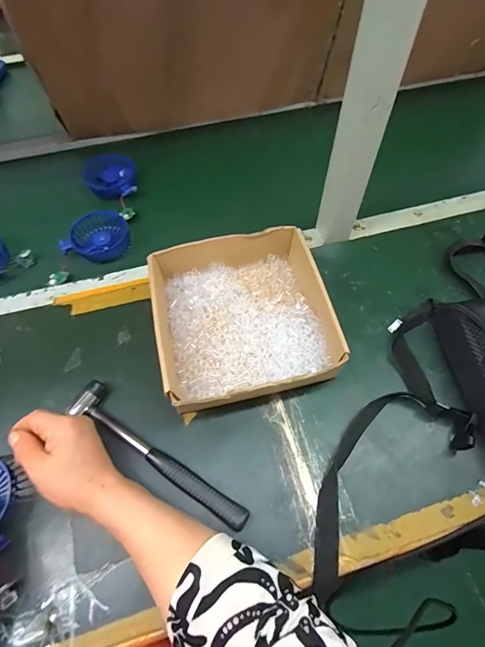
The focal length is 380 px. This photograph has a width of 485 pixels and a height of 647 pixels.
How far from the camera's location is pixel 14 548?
38.4 centimetres

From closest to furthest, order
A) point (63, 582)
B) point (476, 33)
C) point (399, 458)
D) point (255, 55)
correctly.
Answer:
1. point (63, 582)
2. point (399, 458)
3. point (255, 55)
4. point (476, 33)

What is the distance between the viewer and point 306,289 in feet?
1.695

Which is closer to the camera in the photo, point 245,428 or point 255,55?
point 245,428

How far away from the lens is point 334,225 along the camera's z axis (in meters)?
0.548

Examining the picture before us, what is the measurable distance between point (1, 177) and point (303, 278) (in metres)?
0.591

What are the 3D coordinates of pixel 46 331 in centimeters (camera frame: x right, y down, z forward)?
(-25.9, 1.1, 50.4)

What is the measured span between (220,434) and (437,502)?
0.803 feet

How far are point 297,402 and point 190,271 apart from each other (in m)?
0.229

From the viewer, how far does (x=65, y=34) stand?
1.881ft

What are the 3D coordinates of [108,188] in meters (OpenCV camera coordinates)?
(-0.225, -0.228, 0.642)

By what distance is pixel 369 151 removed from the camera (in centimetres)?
45.6

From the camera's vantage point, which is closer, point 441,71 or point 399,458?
point 399,458

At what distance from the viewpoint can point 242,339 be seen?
48.9 centimetres

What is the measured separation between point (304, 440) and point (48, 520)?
285mm

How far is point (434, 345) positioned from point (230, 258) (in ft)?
0.975

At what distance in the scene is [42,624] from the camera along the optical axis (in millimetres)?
353

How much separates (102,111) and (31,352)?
0.478m

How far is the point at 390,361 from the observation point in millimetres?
483

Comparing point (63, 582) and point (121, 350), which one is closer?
point (63, 582)

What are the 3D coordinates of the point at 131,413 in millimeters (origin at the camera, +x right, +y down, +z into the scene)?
(-134, 109, 462)

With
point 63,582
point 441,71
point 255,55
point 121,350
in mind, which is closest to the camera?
point 63,582

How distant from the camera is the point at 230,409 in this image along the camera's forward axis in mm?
462
